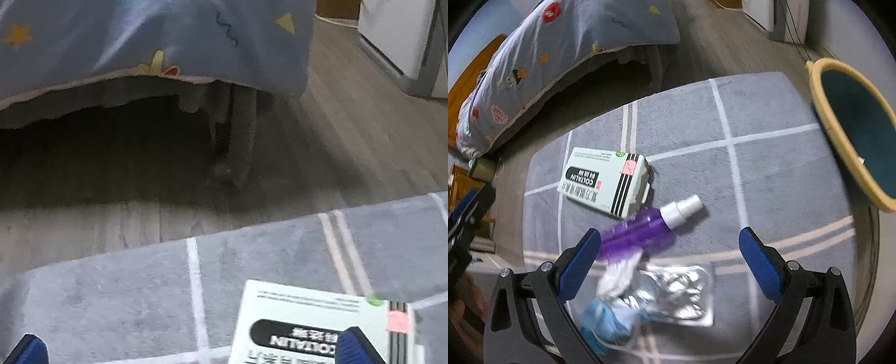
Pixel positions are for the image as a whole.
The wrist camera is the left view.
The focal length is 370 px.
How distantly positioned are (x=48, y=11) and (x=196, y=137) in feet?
1.338

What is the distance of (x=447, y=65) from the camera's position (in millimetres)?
905

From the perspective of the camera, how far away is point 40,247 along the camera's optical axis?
57.0 cm

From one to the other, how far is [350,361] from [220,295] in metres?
0.172

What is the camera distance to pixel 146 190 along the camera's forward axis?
0.670 metres

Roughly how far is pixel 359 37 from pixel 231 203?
3.057ft

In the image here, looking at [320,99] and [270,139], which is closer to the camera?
[270,139]

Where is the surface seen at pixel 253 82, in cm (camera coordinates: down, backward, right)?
(-15.5, -56.7, 4.7)

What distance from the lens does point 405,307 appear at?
236mm

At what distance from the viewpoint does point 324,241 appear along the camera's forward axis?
29.9 centimetres

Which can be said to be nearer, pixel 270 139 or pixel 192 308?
pixel 192 308

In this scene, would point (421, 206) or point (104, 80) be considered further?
point (104, 80)

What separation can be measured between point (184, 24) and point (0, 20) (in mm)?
290

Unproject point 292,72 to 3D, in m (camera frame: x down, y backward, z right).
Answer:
(-0.178, -0.577, 0.111)

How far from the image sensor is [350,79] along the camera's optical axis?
1017mm

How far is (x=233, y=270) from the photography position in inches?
10.98

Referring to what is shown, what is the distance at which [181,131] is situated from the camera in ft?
2.630
